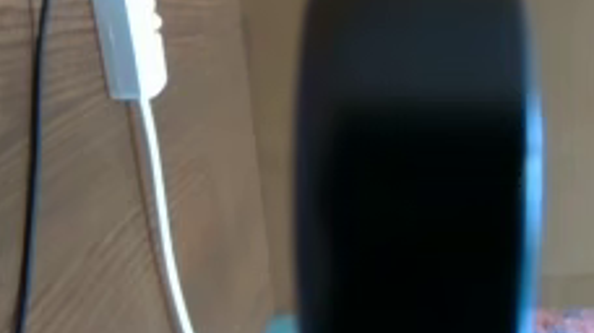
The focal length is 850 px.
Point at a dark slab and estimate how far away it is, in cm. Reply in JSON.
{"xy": [418, 230], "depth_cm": 4.9}
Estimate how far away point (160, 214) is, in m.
0.644
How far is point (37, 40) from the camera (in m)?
0.481
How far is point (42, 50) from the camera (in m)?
0.485
